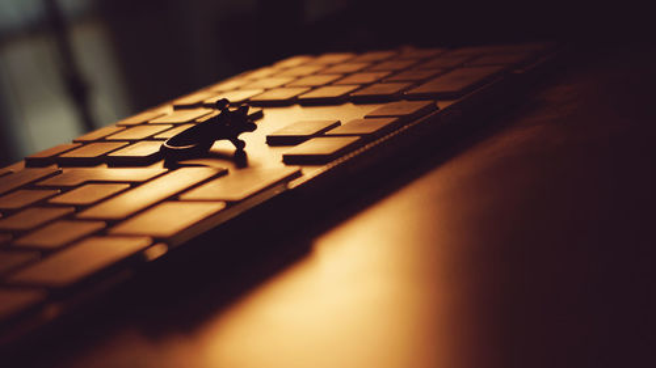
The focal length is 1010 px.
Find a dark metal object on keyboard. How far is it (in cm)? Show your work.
Pixel: (210, 134)
Edge pixels: (163, 153), (247, 115)
Span in pixels = sqrt((247 - 163)^2 + (153 - 115)^2) = 92 px
True span: about 2.1 cm
Distance from the camera = focal length * true span / span in pixels = 1010 * 2.1 / 92 = 23.1 cm
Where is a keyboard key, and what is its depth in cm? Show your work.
Pixel: (150, 194)
Edge pixels: (79, 218), (225, 169)
Span in pixels = sqrt((225 - 79)^2 + (218 - 169)^2) = 154 px
True span: about 3.1 cm
Distance from the camera = focal length * true span / span in pixels = 1010 * 3.1 / 154 = 20.3 cm
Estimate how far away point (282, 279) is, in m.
0.173
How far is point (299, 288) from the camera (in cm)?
17.0
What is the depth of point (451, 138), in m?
0.233
